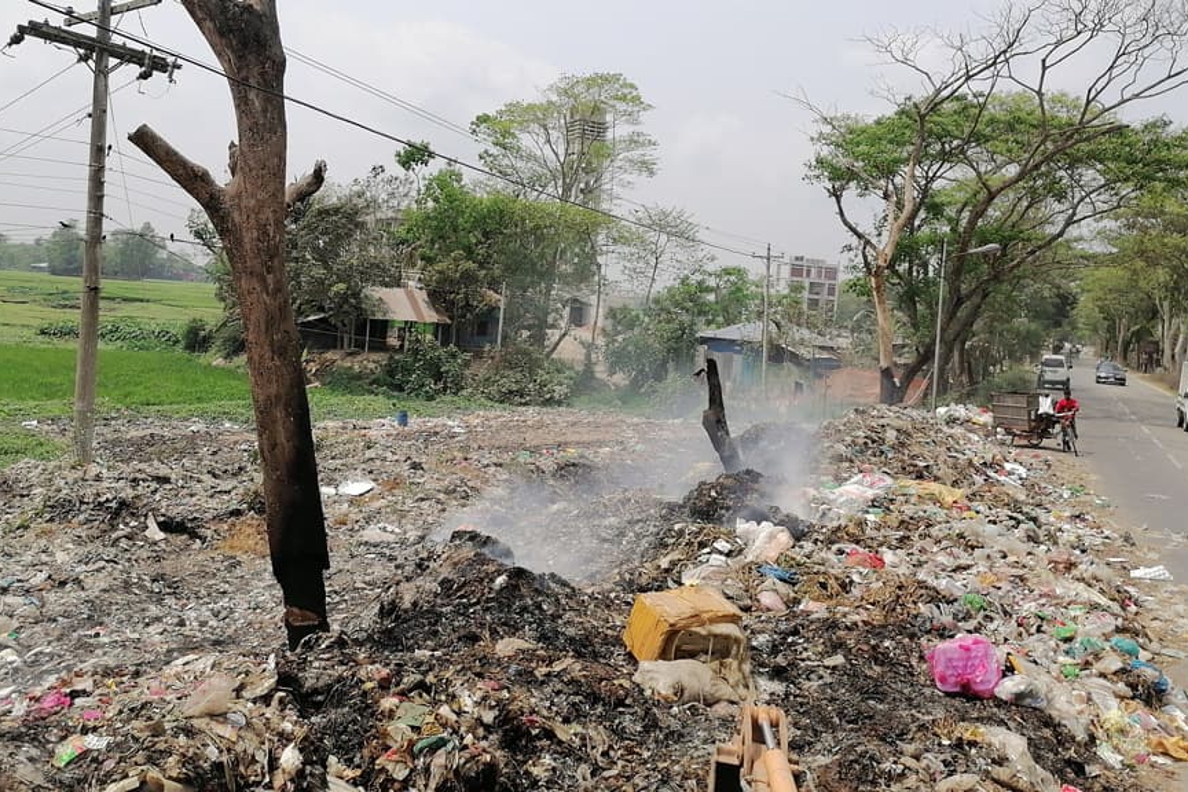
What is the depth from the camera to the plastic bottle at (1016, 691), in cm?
611.3
